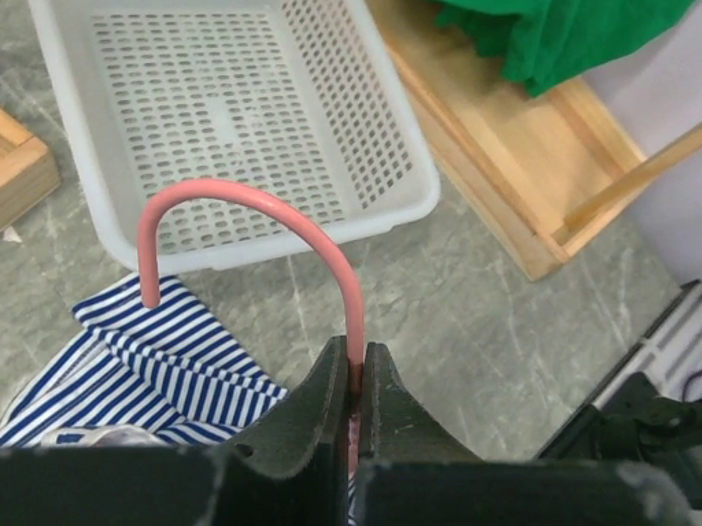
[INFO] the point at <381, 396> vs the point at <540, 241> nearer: The point at <381, 396>
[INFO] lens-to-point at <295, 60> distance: 572 millimetres
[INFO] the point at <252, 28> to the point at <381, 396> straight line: 558 millimetres
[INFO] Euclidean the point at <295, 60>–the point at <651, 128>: 438 millimetres
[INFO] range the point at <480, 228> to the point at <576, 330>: 157 millimetres
